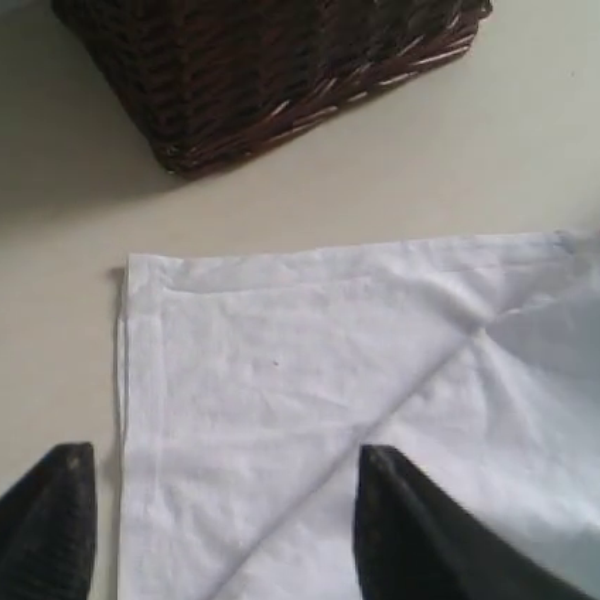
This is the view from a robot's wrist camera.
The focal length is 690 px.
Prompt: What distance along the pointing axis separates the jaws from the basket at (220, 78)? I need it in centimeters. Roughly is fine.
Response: That'd be 34 centimeters.

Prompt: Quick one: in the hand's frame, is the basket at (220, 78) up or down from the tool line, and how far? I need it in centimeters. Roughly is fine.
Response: Move 5 centimeters up.

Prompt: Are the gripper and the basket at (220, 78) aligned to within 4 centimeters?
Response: no

